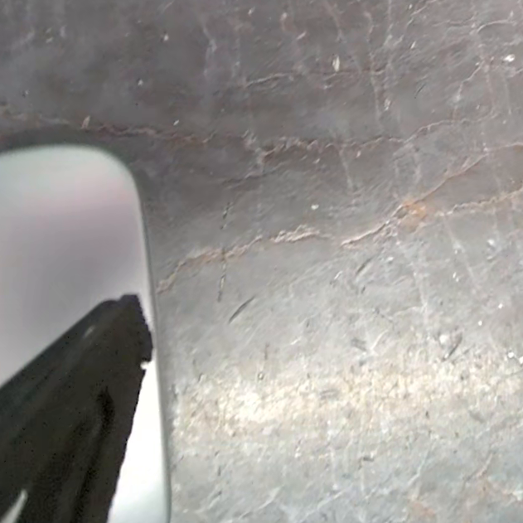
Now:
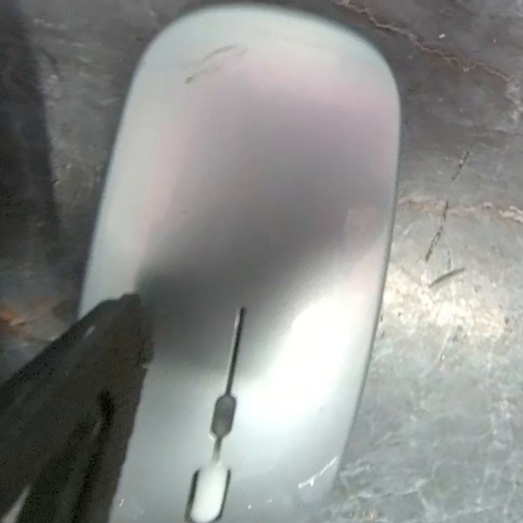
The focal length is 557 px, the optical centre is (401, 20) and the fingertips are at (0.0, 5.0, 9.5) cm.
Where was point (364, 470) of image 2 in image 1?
[218, 500]
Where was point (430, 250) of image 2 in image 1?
[221, 292]
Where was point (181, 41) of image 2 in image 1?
out of view
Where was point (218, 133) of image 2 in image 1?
out of view
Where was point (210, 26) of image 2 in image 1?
out of view
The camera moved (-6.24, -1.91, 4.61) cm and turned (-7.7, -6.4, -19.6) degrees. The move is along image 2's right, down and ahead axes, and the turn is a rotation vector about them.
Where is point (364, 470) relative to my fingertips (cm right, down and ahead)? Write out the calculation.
In image 1: (218, 500)
Lens distortion: small
Corrected for the turn = (218, 500) rotated by (7.7, 6.4, 19.6) degrees = (178, 303)
Parallax in x = 178 - 364 = -186 px
Pixels from centre = 178 - 401 = -223 px
Depth = (focal length * move right - pixels from centre * move ahead) / parallax = (557 * (-6.24) - (-223) * 4.61) / (-186) = (-3475.68 - (-1028.03)) / (-186) = -2447.65 / (-186) = 13.2 cm
Right of the camera: about -0.9 cm
Down from the camera: about 10.0 cm
Offset = (right, down, depth) - fingertips = (-0.9, 10.0, 13.2) - (0.0, 5.0, 9.5) = (-0.9, 5.0, 3.7) cm
Is that point where the fingertips would close? no
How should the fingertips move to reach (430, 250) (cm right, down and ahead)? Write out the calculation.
In image 1: (221, 292)
Lens distortion: small
Corrected for the turn = (221, 292) rotated by (7.7, 6.4, 19.6) degrees = (232, 140)
Parallax in x = 232 - 430 = -198 px
Pixels from centre = 232 - 401 = -169 px
Depth = (focal length * move right - pixels from centre * move ahead) / parallax = (557 * (-6.24) - (-169) * 4.61) / (-198) = (-3475.68 - (-779.09)) / (-198) = -2696.59 / (-198) = 13.6 cm
Right of the camera: about 0.7 cm
Down from the camera: about 5.3 cm
Offset = (right, down, depth) - fingertips = (0.7, 5.3, 13.6) - (0.0, 5.0, 9.5) = (0.7, 0.3, 4.1) cm
Is that point where the fingertips would close? no
